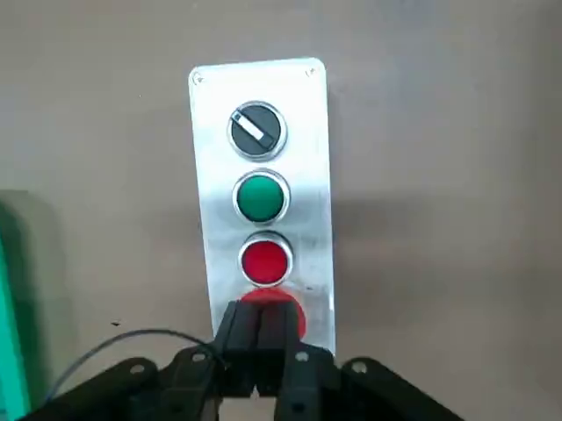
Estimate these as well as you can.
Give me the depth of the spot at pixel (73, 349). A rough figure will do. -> About 28 cm
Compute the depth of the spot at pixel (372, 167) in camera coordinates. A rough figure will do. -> About 24 cm
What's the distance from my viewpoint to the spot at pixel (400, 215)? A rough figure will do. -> About 24 cm
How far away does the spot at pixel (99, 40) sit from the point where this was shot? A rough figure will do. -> About 24 cm
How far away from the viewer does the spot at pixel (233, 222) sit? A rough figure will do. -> About 18 cm
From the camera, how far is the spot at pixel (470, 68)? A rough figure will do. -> About 23 cm
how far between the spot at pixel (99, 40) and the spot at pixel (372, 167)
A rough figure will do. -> About 21 cm
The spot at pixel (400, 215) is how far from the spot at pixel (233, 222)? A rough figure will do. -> About 13 cm
